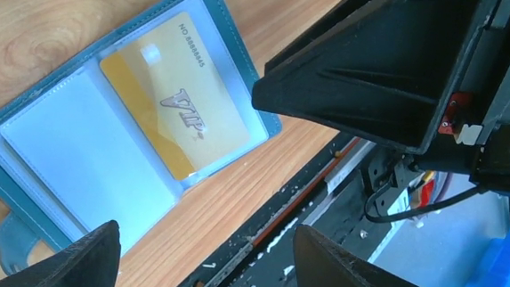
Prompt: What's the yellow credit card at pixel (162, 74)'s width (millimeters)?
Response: The yellow credit card at pixel (162, 74): about 53 millimeters.

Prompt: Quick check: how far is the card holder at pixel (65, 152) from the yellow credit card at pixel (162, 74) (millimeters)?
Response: My estimate is 66 millimeters.

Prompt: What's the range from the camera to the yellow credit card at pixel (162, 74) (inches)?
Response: Approximately 8.3 inches.

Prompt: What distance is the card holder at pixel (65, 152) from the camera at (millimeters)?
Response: 195 millimeters or so.

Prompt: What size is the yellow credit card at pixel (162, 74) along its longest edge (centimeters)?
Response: About 8.4 centimeters.

